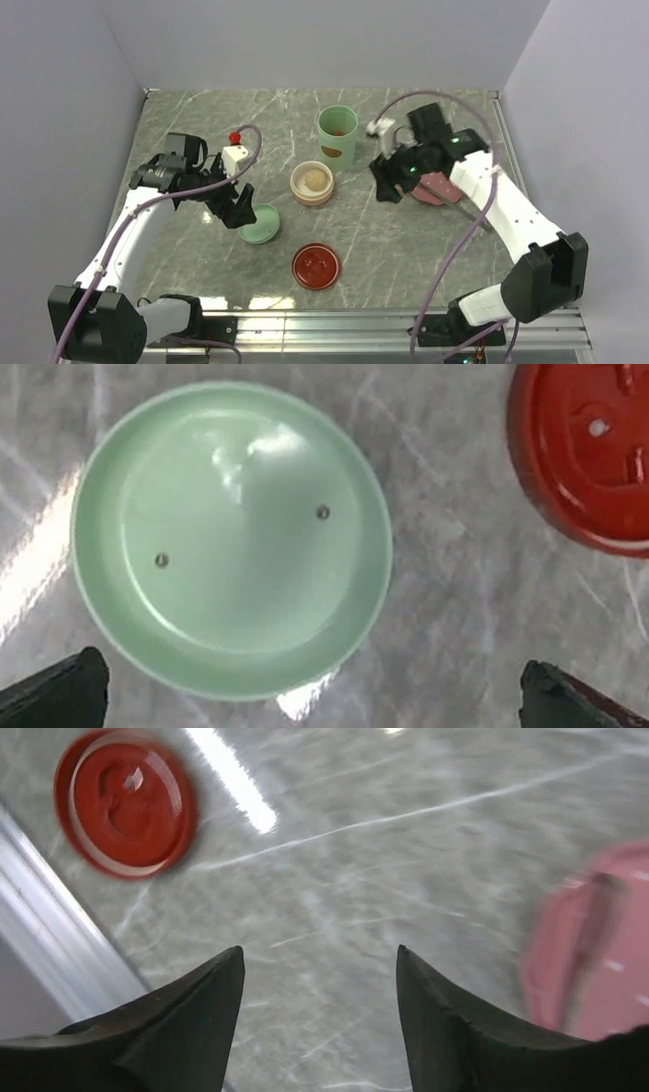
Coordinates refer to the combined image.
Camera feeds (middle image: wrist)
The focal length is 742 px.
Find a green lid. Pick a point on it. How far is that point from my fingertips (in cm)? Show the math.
Where the fingertips would meet: pixel (311, 676), depth ~ 14.9 cm
Green lid: pixel (232, 540), depth ~ 28.1 cm
Forward = object depth - fingertip depth = 28.1 - 14.9 = 13.2 cm
Right of the fingertips ~ -3.5 cm
Down from the fingertips ~ -3.6 cm
Distance = sqrt(forward**2 + right**2 + down**2) = sqrt(13.2**2 + (-3.5)**2 + (-3.6)**2) = 14.1 cm
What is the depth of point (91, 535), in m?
0.26
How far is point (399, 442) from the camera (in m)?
0.30
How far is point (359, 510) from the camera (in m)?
0.27
